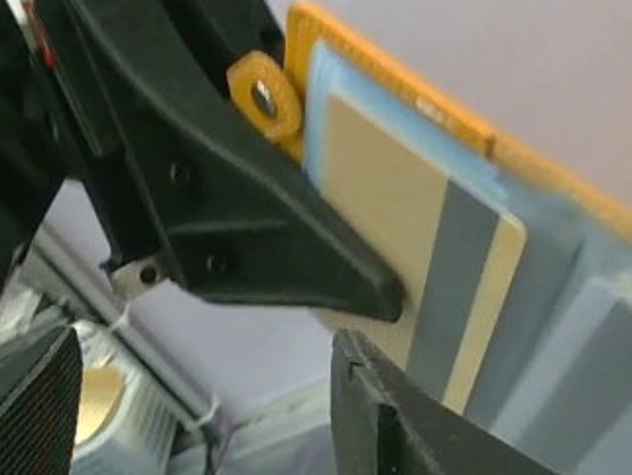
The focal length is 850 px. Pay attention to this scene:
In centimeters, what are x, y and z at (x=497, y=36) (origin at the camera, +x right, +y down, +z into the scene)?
(13.0, -14.7, 63.1)

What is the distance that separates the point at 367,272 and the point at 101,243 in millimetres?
589

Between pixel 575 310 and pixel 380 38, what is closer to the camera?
pixel 575 310

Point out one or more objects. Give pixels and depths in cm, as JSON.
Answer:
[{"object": "striped credit card", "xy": [414, 219], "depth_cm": 18.3}]

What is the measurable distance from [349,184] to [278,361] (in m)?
0.642

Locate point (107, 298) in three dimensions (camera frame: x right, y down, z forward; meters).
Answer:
(-0.194, 0.056, 0.771)

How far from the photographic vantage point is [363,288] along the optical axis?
0.203 meters

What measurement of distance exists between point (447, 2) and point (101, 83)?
17.32 inches

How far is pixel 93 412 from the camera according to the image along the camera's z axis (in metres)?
0.828

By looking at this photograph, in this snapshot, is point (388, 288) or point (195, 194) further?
point (195, 194)

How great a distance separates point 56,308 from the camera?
2.614 ft

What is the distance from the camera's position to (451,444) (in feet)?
0.309

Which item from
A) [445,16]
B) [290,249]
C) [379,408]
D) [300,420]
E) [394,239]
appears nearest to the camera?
[379,408]

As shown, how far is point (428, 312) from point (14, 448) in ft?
0.372

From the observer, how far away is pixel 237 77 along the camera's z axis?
0.218 metres

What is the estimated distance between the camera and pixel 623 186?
688mm

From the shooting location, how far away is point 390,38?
638 millimetres

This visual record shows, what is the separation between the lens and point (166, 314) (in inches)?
31.47
